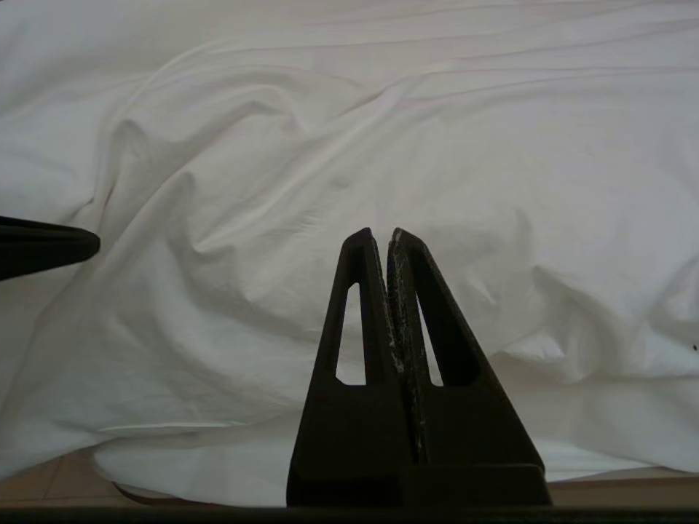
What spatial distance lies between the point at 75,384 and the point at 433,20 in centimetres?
50.9

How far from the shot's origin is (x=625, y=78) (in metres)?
0.39

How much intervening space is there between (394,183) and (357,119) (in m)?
0.07

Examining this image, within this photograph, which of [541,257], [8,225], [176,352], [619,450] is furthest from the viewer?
[619,450]

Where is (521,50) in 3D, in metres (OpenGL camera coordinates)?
(0.171, 0.211, -0.464)

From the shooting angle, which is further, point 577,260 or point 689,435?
point 689,435

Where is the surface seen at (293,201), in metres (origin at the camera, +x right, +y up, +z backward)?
(-0.038, 0.042, -0.322)

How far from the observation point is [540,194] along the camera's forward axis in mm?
316

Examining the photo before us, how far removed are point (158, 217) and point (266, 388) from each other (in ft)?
0.49

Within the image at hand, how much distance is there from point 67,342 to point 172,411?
10.3cm

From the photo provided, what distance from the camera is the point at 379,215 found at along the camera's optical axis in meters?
0.31

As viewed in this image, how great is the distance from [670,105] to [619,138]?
73 mm

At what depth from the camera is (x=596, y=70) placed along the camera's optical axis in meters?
0.41

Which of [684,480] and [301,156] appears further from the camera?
[684,480]

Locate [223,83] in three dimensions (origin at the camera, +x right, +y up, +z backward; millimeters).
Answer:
(-94, 133, -350)

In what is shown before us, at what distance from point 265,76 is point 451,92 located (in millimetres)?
146

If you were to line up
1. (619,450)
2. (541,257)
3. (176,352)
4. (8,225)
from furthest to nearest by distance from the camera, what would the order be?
1. (619,450)
2. (176,352)
3. (541,257)
4. (8,225)

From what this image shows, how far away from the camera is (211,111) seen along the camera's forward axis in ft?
1.09

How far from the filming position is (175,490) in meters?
0.45

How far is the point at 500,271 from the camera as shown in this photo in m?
0.30

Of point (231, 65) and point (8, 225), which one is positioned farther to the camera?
point (231, 65)

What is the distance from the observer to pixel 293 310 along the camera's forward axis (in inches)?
12.53

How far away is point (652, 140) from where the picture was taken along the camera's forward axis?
0.34 metres
